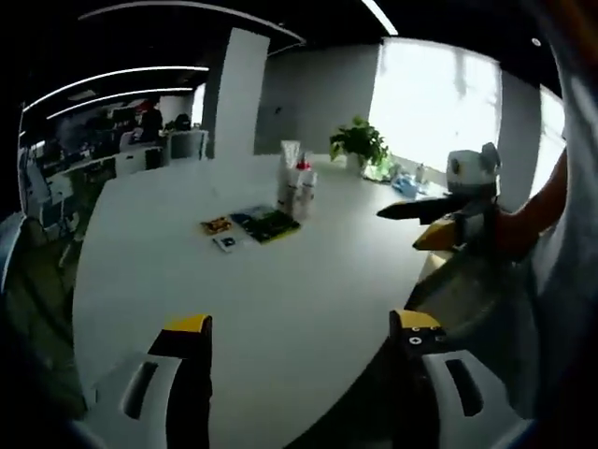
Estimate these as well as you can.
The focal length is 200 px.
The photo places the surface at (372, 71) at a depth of 2.05 m.
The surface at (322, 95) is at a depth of 2.64 m.
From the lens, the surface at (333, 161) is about 1.44 m away.
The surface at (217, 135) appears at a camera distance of 2.45 m.
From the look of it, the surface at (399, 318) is 0.09 m from the camera.
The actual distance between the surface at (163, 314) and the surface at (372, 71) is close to 3.16 m.
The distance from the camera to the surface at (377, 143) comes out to 1.09 m.
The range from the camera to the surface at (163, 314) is 0.20 m.
